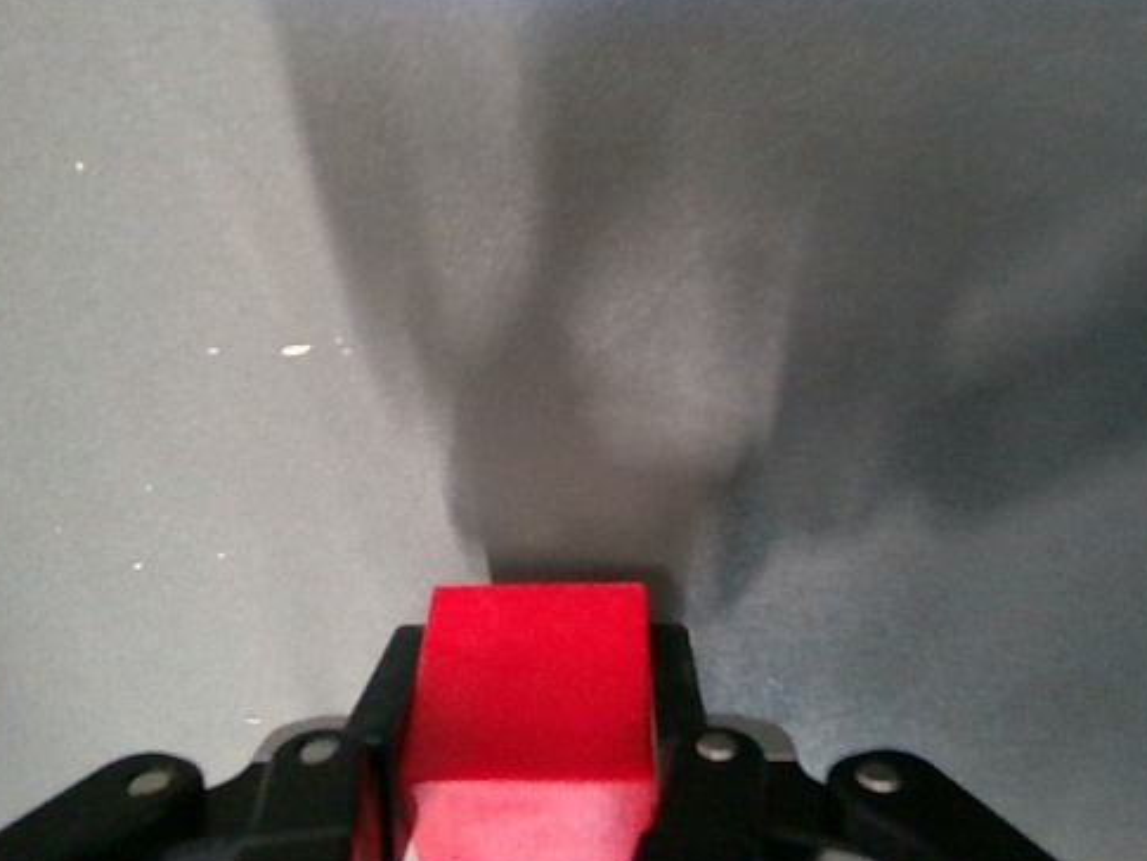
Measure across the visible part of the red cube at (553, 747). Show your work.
Real span ≈ 3.4 cm
Endpoints: (400, 747), (656, 747)
Span in pixels = 656 − 400 = 256 px
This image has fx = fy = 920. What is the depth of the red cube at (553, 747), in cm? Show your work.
Distance from the camera = focal length × real span ÷ span in pixels = 920 × 3.4 ÷ 256 = 12.2 cm
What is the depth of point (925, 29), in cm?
9.9
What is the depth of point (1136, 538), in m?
0.133
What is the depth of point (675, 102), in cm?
10.9
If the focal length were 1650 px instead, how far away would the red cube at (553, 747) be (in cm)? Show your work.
Distance from the camera = focal length × real span ÷ span in pixels = 1650 × 3.4 ÷ 256 = 21.9 cm
